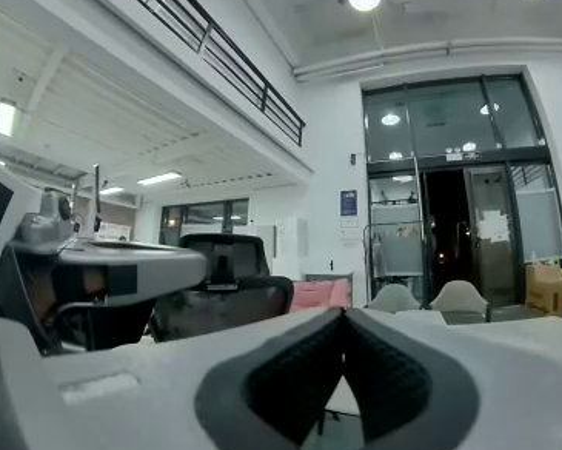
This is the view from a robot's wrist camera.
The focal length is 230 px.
Question: As seen in the photo, which lies farther from the camera: the spot at (171, 2) or the spot at (304, 57)?
Answer: The spot at (304, 57)

Question: Camera distance of the spot at (418, 207) (meters)?
Answer: 3.60m

Question: Under 2m from the camera, the spot at (304, 73)?
Answer: No

Question: How far does the spot at (350, 272) lie from the point of view of this shot (meters)?
Answer: 3.81m

Question: What distance is the spot at (416, 108) from the camera at (meters)?
Answer: 3.76m

